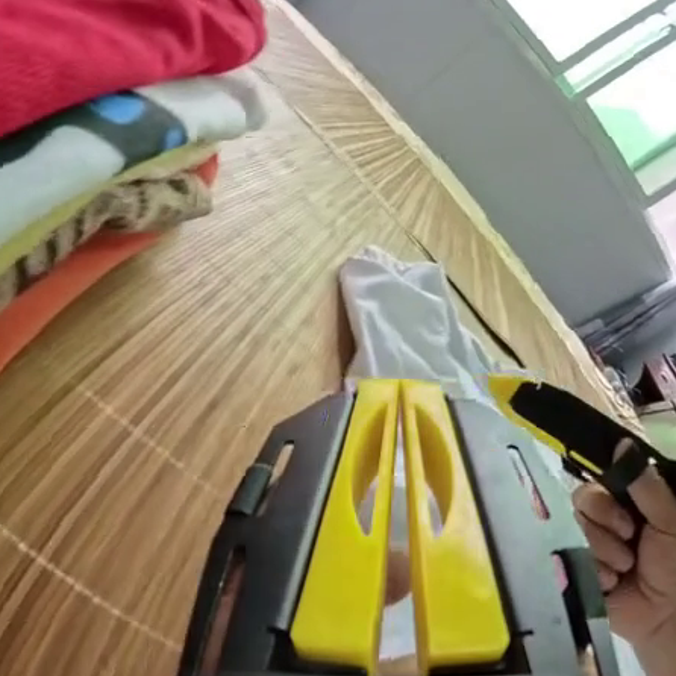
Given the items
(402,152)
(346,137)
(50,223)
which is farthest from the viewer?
(402,152)

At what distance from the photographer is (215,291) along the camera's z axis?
0.317 meters

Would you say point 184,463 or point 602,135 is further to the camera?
point 602,135

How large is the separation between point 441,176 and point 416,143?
17.5 cm

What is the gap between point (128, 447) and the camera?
0.200 m

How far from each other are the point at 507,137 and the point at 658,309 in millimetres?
1515

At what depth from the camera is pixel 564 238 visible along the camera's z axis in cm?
239.0

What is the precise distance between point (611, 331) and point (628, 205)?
0.843 m

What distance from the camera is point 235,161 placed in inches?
17.92

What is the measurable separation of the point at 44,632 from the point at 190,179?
26.1 cm

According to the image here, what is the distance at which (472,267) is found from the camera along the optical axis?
97.2 centimetres

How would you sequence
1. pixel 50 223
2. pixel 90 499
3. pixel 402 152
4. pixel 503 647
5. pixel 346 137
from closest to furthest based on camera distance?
pixel 503 647 → pixel 50 223 → pixel 90 499 → pixel 346 137 → pixel 402 152

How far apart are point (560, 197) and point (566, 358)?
4.630ft

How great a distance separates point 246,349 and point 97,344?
4.25 inches

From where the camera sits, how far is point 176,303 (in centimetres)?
28.2

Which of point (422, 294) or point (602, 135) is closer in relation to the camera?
point (422, 294)

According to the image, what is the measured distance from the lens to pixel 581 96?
2.001 meters

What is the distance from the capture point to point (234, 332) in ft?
1.004

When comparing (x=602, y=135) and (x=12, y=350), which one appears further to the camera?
(x=602, y=135)

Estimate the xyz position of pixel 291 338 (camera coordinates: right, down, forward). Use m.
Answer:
(-0.038, 0.000, 0.349)

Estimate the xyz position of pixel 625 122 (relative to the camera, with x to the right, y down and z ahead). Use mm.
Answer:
(1668, -1373, 2048)

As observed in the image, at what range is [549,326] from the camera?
4.693 feet

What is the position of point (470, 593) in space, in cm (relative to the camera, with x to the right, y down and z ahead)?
(2.2, 4.3, 6.1)
